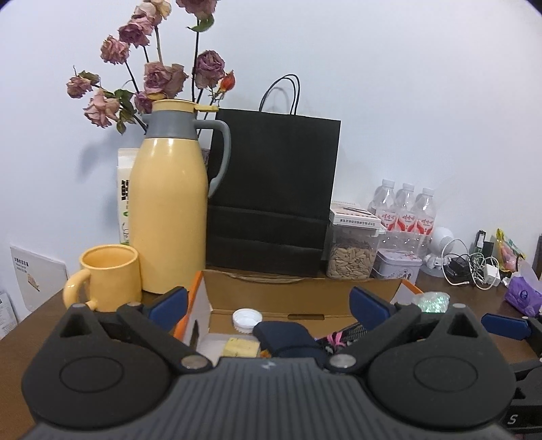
The picture puts the spot at pixel (420, 302) at a depth of 25.6 cm.
The camera sees the spot at pixel (399, 76) at a depth of 51.9 cm.
A straight line from the spot at pixel (420, 302) to the spot at pixel (234, 153) would be 41.7 cm long.
Measured from the camera, the spot at pixel (234, 153) is 48.9 cm away.
The estimated distance from the spot at pixel (106, 289) to the spot at pixel (263, 257) is 31.5 cm.
The distance from the camera to the spot at pixel (263, 257) comes out to 52.1 cm.
The distance from the camera to the spot at pixel (106, 289) comes out to 29.1 cm.
